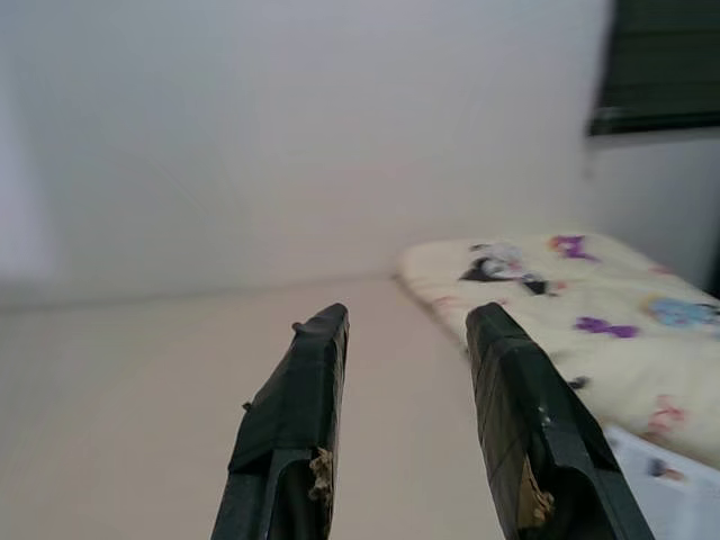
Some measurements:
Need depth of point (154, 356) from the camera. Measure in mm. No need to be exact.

879 millimetres

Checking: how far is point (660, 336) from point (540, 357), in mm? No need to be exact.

956 millimetres

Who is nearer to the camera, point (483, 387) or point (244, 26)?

point (483, 387)

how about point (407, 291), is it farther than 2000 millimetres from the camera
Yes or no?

no

